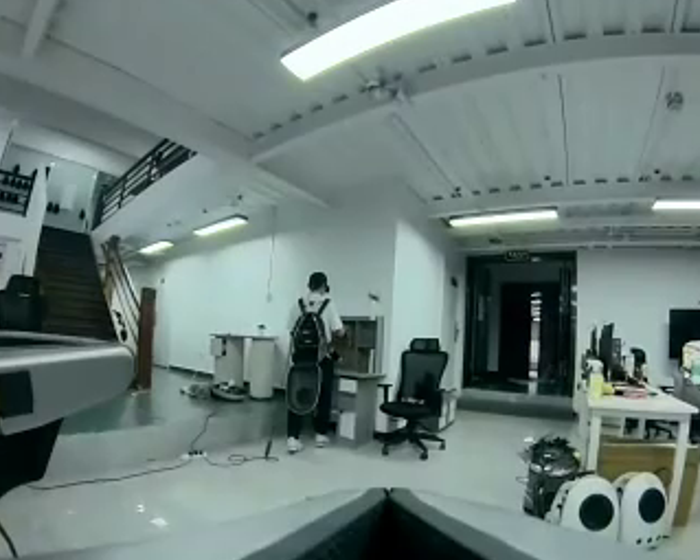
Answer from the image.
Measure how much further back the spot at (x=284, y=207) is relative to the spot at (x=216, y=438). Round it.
about 1.9 m

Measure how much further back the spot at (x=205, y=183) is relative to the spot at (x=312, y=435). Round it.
about 0.9 m

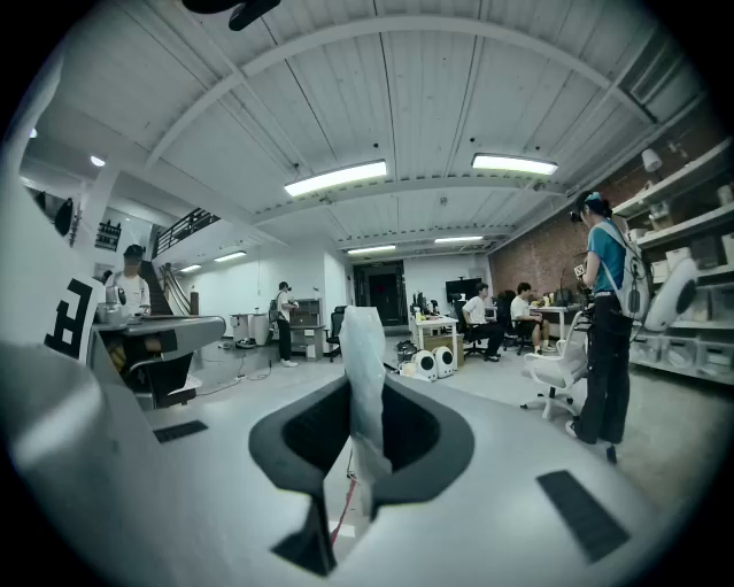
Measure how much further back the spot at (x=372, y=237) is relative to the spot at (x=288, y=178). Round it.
about 2.4 m

